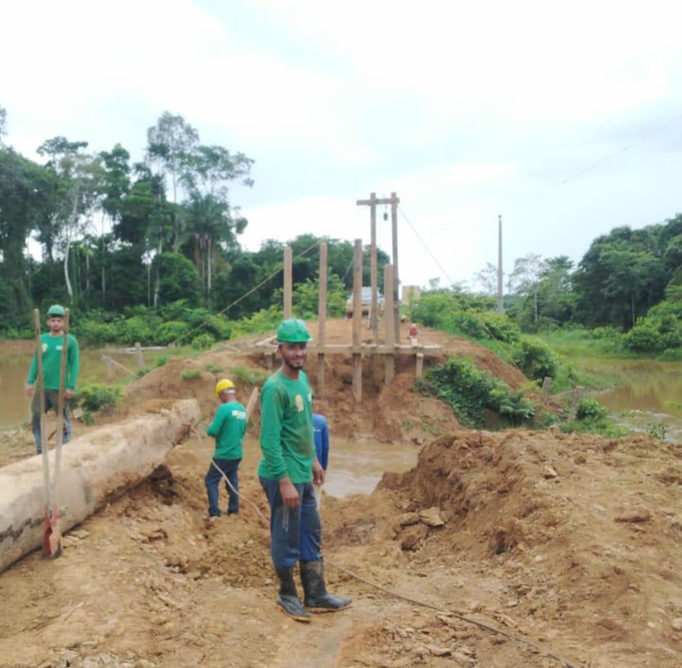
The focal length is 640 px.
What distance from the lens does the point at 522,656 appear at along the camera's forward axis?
3141mm

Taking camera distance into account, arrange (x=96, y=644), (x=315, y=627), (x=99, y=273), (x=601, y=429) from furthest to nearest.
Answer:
1. (x=99, y=273)
2. (x=601, y=429)
3. (x=315, y=627)
4. (x=96, y=644)

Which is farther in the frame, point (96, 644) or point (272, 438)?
point (272, 438)

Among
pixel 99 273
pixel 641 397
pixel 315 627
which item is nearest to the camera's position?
pixel 315 627

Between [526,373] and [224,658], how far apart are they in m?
15.1

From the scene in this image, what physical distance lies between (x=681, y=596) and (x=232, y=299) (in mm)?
36381

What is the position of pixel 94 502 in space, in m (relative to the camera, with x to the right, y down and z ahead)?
(-1.90, 1.29, 4.96)

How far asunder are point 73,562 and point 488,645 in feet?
8.46

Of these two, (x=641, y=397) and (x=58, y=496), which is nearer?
(x=58, y=496)

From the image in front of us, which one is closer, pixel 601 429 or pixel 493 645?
pixel 493 645

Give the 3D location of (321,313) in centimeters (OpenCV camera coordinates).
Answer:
(-41, -42, 1341)

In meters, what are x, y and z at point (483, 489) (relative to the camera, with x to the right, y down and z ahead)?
(1.31, 1.43, 5.94)

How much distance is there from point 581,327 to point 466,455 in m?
30.6

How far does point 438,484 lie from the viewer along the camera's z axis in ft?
22.3

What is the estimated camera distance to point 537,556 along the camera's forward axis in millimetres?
4332

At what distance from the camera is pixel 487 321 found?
20219 mm

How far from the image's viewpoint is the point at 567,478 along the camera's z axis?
5520 millimetres

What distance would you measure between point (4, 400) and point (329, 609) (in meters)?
15.6

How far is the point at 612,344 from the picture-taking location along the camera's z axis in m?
29.0

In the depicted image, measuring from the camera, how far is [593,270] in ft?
115

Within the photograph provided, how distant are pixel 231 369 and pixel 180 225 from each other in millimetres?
26360

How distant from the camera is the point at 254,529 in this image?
614cm

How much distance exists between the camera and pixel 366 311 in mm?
21125
